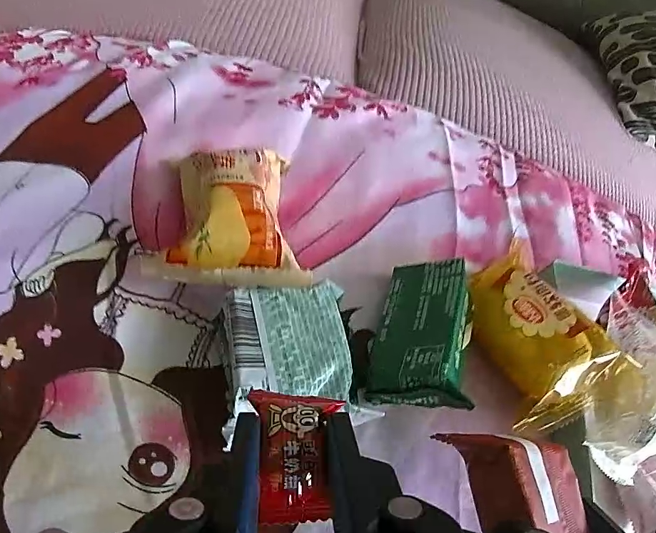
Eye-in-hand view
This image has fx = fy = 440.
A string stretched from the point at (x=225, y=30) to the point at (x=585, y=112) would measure 42.8 cm.
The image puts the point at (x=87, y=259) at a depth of 18.7 cm.
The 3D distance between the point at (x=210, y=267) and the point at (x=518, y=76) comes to 46.4 cm.
